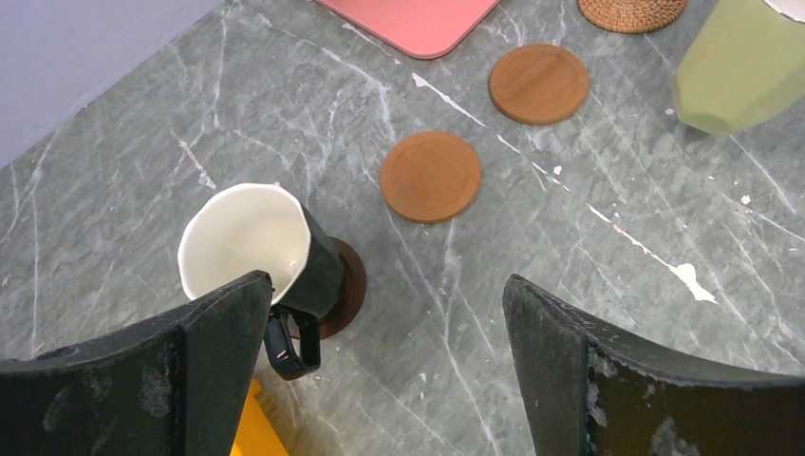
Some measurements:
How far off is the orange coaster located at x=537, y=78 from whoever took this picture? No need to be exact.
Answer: That's 38 centimetres.
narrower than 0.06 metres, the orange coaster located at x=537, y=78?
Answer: No.
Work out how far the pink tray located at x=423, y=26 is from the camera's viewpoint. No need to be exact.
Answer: Roughly 43 centimetres.
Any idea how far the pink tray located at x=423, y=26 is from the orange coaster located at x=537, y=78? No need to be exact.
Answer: ~14 centimetres
